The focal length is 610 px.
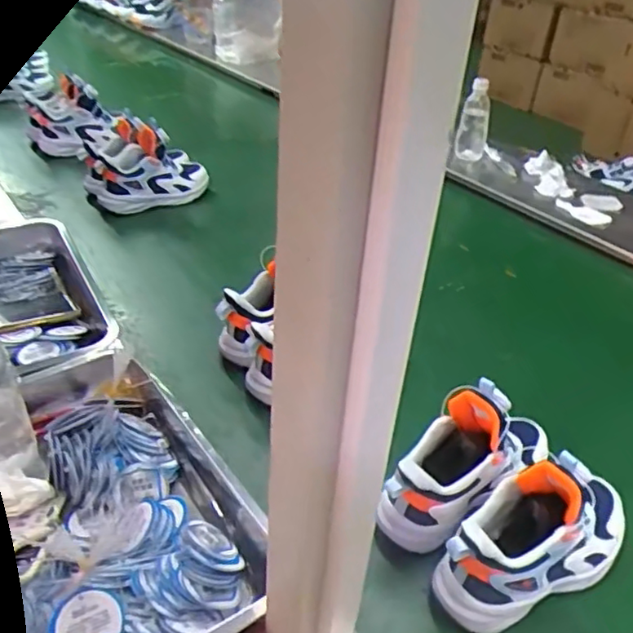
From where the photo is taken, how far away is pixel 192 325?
0.916 meters

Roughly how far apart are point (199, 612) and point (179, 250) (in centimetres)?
66.7

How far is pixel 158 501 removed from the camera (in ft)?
1.802

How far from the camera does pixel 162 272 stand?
3.265 feet

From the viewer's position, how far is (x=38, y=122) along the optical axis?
4.074ft

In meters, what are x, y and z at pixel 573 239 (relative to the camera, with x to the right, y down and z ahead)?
(0.476, -0.143, 1.140)

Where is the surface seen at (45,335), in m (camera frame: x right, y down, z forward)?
(-0.317, 0.022, 0.719)

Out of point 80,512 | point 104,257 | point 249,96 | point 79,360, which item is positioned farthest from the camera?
point 249,96

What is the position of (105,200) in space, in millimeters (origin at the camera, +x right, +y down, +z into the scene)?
(-365, -201, 1064)

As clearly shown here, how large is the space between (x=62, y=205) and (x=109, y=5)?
141.3cm

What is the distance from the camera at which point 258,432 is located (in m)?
0.684

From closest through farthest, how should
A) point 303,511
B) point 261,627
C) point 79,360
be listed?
point 303,511
point 261,627
point 79,360

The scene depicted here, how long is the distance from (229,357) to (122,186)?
0.450 metres

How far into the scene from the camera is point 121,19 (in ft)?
6.878

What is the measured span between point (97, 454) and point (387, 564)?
0.286m

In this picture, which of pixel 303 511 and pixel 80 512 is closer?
pixel 303 511

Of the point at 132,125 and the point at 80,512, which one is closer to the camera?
the point at 80,512

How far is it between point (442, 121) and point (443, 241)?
954mm

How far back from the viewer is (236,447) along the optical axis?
2.228 feet

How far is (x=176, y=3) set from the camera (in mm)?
1879

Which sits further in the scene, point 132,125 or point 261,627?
point 132,125

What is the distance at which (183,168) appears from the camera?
1.107m

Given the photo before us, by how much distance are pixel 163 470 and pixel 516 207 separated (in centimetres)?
92.7
